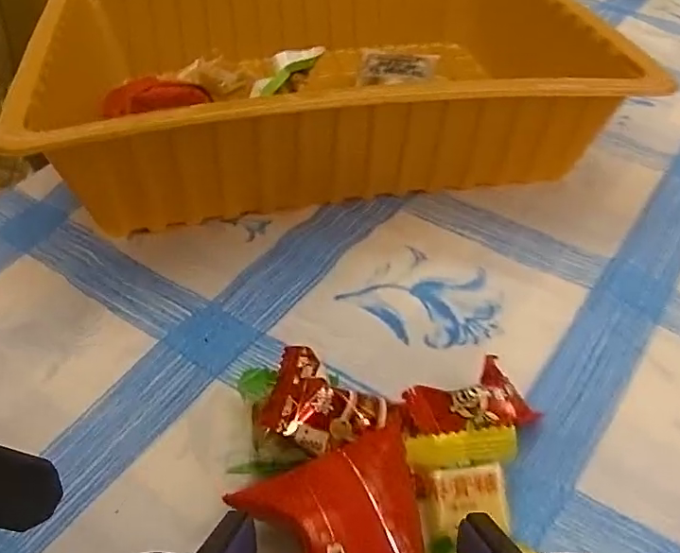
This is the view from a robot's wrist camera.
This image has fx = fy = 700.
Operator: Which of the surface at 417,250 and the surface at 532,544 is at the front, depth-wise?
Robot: The surface at 532,544 is closer.
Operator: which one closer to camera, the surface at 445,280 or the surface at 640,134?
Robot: Closer: the surface at 445,280
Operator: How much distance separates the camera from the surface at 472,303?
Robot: Its depth is about 26.0 cm.
